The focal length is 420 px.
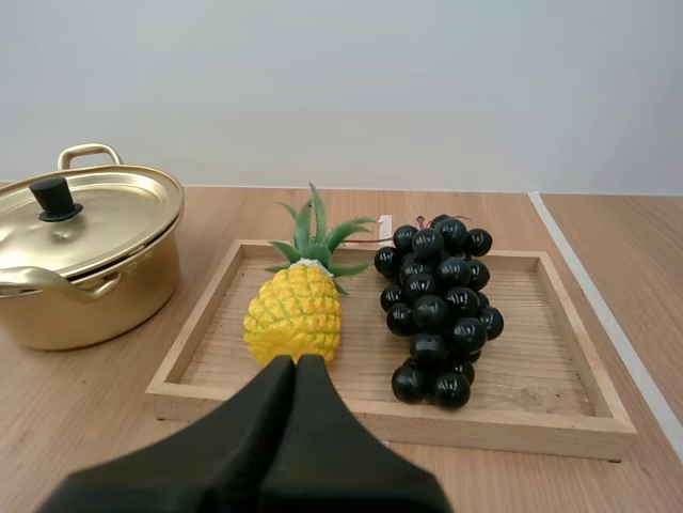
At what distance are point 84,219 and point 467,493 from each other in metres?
0.30

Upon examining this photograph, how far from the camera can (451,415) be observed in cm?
21.6

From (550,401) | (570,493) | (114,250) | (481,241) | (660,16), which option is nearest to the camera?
(570,493)

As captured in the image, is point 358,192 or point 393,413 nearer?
point 393,413

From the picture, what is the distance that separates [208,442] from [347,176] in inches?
16.90

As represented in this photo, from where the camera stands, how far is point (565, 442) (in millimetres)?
213

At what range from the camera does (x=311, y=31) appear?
15.15 inches

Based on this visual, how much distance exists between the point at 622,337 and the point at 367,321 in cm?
17.8

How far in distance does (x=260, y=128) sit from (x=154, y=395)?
30.9 centimetres

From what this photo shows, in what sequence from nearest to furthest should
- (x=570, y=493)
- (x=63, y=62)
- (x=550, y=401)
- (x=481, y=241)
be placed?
(x=570, y=493)
(x=550, y=401)
(x=481, y=241)
(x=63, y=62)

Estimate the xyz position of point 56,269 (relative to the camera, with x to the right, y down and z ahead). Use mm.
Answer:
(-178, 6, 251)

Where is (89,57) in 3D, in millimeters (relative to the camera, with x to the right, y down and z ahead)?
(-264, -209, 420)

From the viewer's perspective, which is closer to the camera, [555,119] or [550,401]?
[550,401]

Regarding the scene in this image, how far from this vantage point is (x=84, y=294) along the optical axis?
0.25m

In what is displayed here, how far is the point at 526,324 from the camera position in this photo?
0.944 ft

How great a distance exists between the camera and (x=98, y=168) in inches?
14.20

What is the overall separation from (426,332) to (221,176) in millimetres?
353

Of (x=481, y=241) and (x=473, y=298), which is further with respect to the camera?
(x=481, y=241)

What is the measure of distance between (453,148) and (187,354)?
33.1 centimetres

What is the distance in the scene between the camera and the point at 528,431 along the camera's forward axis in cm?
21.1

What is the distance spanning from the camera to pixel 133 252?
26.4 cm

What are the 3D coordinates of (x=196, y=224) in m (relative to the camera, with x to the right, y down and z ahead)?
(-0.155, -0.037, 0.427)

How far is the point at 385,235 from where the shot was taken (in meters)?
0.40
